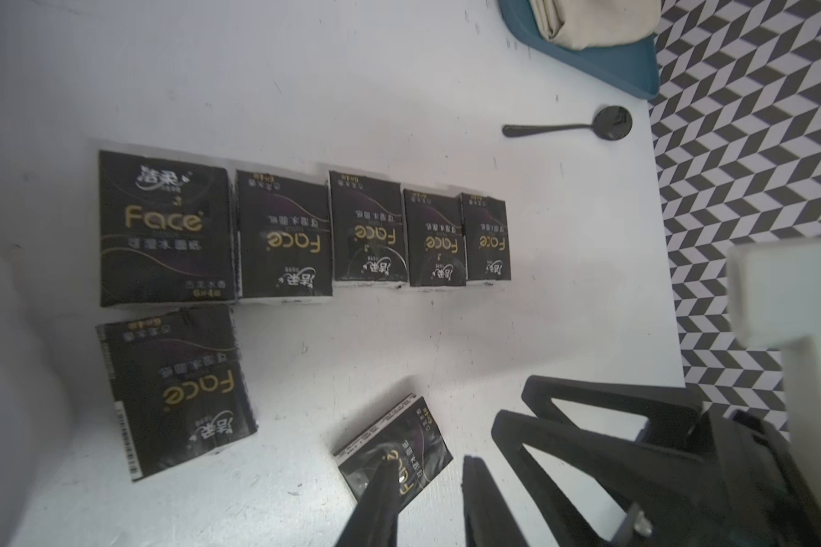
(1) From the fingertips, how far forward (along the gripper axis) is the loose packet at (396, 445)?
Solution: That'd be 2.5 inches.
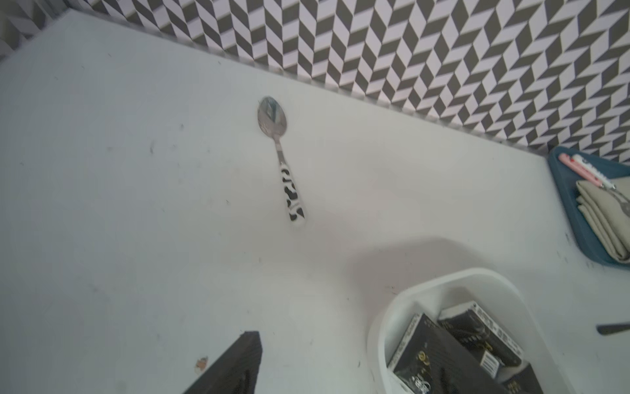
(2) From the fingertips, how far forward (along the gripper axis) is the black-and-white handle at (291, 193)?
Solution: That'd be 7.6 inches.
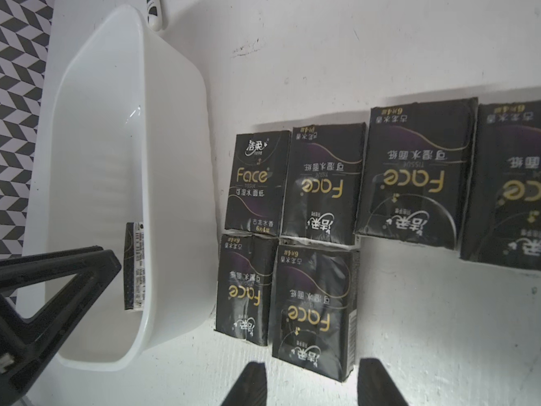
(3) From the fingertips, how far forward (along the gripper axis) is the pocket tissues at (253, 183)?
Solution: That'd be 3.8 inches.
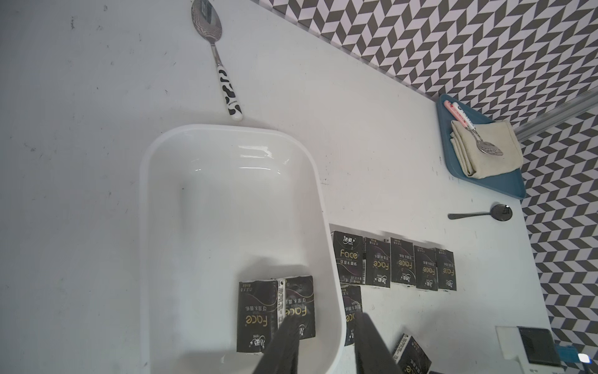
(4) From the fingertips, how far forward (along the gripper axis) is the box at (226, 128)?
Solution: That'd be 6.5 inches.
